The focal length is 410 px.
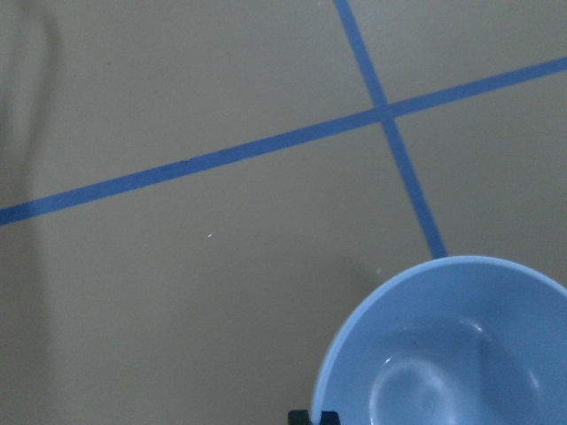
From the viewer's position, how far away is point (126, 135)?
0.842 feet

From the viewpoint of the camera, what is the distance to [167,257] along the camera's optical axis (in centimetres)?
24.1

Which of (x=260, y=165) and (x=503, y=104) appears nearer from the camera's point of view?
(x=260, y=165)

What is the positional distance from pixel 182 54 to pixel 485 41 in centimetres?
21.3

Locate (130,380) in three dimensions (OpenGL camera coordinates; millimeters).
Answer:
(-83, -91, -224)

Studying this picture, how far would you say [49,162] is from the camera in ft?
0.816

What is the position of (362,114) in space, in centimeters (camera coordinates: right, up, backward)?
(5.2, 6.6, -27.2)

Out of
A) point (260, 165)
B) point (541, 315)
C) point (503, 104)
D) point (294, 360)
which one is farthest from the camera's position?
point (503, 104)

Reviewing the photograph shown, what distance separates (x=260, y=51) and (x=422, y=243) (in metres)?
0.164

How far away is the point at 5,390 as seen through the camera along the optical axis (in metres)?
0.218

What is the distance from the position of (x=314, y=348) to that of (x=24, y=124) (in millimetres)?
222

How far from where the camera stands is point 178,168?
25.4cm

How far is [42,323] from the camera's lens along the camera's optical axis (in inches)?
8.93

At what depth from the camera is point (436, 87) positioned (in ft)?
0.920

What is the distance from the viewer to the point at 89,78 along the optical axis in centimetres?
26.4

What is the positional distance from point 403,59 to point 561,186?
0.134 meters

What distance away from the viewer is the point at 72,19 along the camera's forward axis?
0.894ft

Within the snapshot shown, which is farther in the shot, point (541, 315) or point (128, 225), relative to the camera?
point (128, 225)

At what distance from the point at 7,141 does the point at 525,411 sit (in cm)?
31.8

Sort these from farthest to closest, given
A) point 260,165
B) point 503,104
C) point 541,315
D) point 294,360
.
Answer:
point 503,104 → point 260,165 → point 294,360 → point 541,315

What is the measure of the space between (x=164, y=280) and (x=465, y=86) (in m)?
0.236

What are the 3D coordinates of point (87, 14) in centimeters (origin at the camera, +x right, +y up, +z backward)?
(-13.1, 13.4, -27.4)

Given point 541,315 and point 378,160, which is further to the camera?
point 378,160
